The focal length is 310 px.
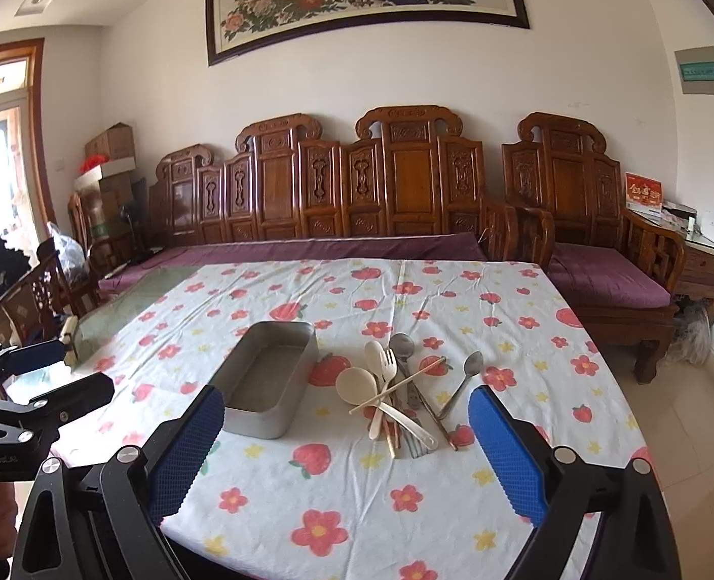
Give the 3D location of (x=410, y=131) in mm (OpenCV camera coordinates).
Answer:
(259, -761, 1353)

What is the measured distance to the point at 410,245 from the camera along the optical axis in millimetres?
1317

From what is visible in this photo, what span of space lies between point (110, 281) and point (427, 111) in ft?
6.149

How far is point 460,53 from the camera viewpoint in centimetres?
115.2

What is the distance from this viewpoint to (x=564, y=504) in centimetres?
4.8

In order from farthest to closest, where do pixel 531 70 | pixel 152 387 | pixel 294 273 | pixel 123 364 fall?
pixel 531 70, pixel 294 273, pixel 123 364, pixel 152 387

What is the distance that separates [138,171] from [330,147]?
60.00 inches

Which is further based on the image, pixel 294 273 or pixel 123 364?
pixel 294 273

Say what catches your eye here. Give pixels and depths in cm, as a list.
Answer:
- cream plastic spoon (355, 383): 43.0 cm
- empty metal tin (266, 383): 46.3 cm
- cream plastic fork (387, 362): 46.4 cm

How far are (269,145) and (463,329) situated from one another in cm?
145.1

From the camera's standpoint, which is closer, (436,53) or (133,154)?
(436,53)

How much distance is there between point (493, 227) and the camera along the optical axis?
1.080 metres

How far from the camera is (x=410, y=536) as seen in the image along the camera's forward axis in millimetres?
233

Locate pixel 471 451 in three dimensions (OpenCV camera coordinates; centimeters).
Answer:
(13.9, 19.1, 32.1)

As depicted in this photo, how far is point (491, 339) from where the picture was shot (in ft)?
1.693

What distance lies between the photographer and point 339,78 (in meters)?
1.336

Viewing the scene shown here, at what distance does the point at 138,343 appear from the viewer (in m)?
0.585

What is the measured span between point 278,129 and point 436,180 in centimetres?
86.1
